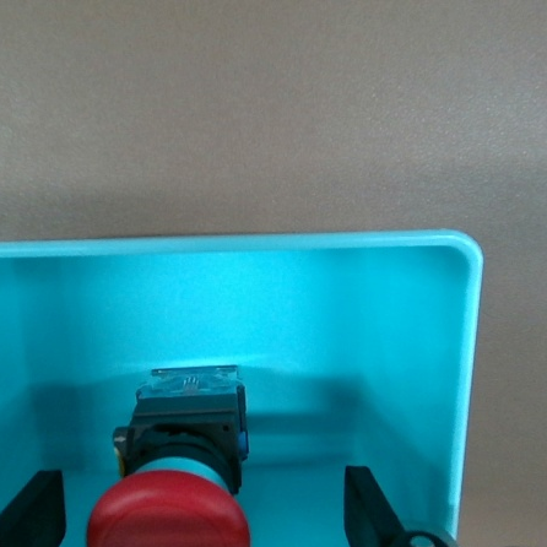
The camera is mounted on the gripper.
Please report the left/right offset of the red button from the gripper. (in cm)
0.6 cm left
